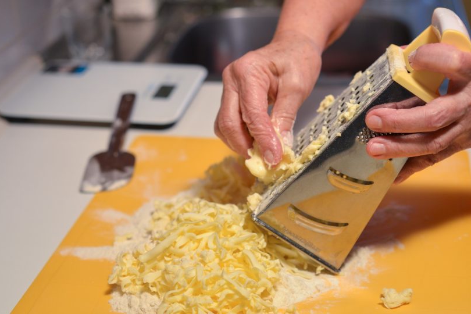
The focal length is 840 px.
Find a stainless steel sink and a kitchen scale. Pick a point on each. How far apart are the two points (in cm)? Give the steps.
Stainless steel sink: at (260, 31), depth ~ 124.0 cm
Kitchen scale: at (104, 92), depth ~ 98.4 cm
Difference across the image ~ 21.5 cm
Depth difference = 124.0 - 98.4 = 25.6 cm
Total distance = sqrt(difference across the image**2 + depth difference**2) = sqrt(21.5**2 + 25.6**2) = 33.4 cm
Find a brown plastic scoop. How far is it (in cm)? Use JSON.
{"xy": [114, 158], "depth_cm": 87.4}
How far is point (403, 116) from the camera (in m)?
0.652
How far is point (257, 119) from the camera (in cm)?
72.8
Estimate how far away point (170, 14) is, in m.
1.255
